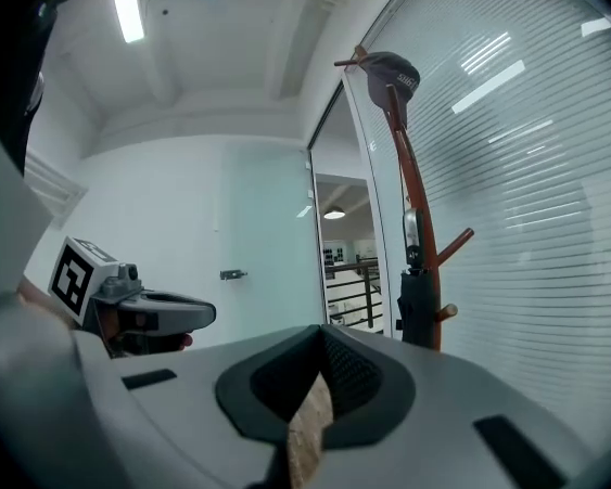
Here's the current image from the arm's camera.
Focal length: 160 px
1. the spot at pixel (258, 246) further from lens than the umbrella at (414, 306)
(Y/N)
Y
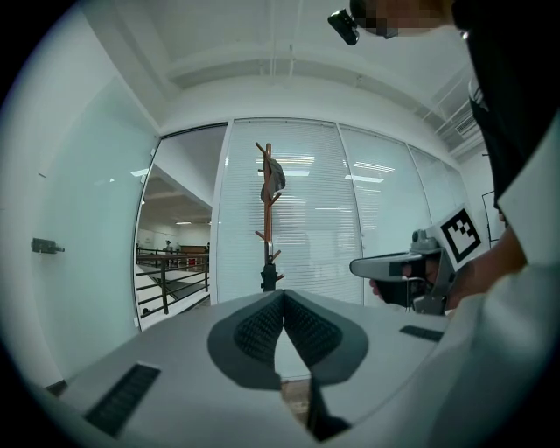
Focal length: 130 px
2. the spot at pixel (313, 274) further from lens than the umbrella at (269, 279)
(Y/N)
Y
